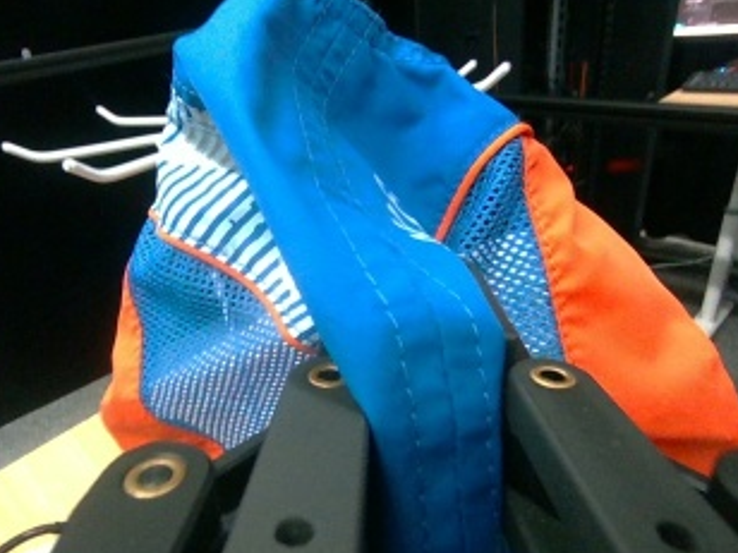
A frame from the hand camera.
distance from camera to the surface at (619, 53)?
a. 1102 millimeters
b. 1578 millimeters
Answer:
b.
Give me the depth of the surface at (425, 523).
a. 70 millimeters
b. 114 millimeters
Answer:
a.
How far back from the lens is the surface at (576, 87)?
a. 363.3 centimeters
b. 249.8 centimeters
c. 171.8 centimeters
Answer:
c.
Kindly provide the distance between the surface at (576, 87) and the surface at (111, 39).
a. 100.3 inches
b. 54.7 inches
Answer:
b.
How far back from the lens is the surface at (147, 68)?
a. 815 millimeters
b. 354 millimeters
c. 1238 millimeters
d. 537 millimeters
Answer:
c.
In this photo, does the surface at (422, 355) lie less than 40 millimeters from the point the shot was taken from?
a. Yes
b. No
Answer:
b.
